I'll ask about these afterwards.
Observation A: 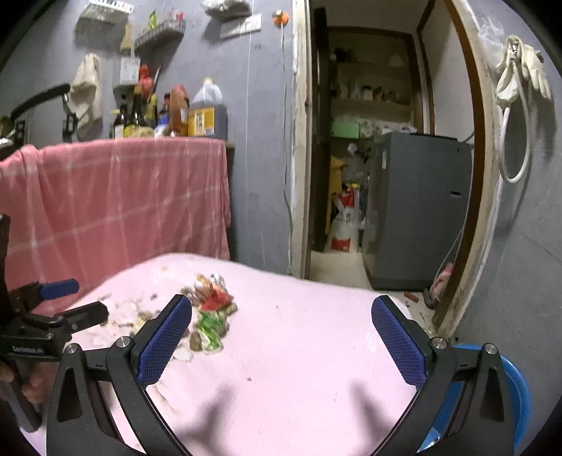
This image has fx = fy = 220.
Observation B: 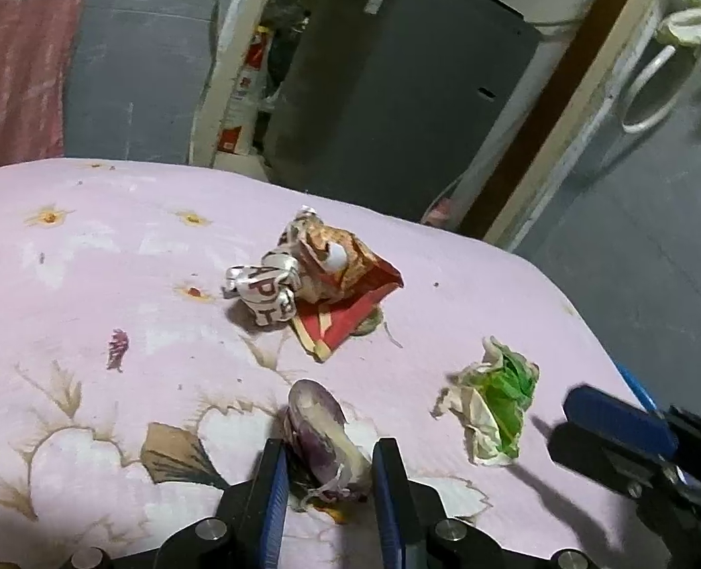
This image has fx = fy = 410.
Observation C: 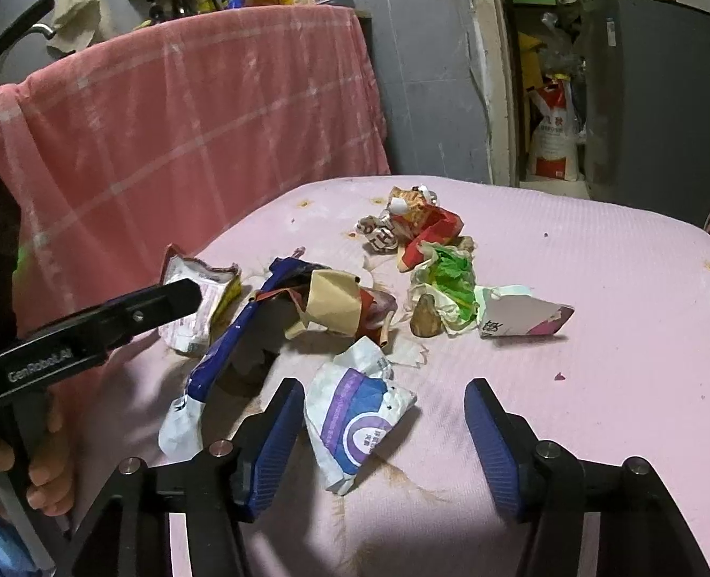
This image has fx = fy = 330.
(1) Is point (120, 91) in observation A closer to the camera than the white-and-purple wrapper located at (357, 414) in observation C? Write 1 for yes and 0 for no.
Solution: 0
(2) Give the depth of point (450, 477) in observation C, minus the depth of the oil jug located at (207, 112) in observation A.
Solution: -50.7cm
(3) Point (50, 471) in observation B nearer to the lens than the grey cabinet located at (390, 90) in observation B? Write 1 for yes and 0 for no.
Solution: 1
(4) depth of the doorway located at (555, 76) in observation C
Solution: 105.3cm
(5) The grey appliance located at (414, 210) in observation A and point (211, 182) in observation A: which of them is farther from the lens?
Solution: the grey appliance located at (414, 210) in observation A
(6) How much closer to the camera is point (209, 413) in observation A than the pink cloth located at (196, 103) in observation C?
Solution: 15.1cm
